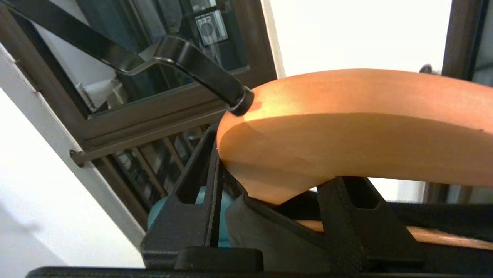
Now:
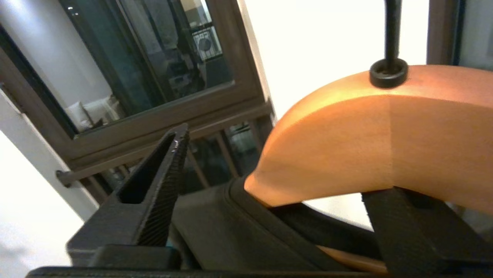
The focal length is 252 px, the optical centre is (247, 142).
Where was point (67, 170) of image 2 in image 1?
[81, 150]
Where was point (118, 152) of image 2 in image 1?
[130, 133]
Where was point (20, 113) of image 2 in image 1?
[36, 92]
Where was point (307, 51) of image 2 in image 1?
[325, 38]
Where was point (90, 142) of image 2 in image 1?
[103, 123]
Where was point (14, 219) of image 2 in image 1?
[29, 196]
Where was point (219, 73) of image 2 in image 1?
[234, 58]
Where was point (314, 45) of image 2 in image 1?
[333, 32]
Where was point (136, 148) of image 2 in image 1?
[149, 130]
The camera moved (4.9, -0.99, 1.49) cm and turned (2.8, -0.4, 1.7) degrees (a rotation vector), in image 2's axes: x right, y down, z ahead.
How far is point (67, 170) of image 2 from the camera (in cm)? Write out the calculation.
Match in image 1: (81, 150)
Lens distortion: small
Without the rotation = (81, 150) rotated by (-2.8, 0.4, -1.7) degrees = (83, 167)
Shift in x = 83 - 67 = 16 px
Pixels from centre = 83 - 247 = -164 px
Depth = (focal length * move right - pixels from centre * move ahead) / shift = (252 * 4.9 - (-164) * 1.49) / 16 = (1234.8 - (-244.36)) / 16 = 1479.16 / 16 = 92.4 cm
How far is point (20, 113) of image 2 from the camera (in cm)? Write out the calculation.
Match in image 1: (36, 92)
Lens distortion: small
Without the rotation = (36, 92) rotated by (-2.8, 0.4, -1.7) degrees = (39, 111)
Shift in x = 39 - 20 = 19 px
Pixels from centre = 39 - 247 = -208 px
Depth = (focal length * move right - pixels from centre * move ahead) / shift = (252 * 4.9 - (-208) * 1.49) / 19 = (1234.8 - (-309.92)) / 19 = 1544.72 / 19 = 81.3 cm
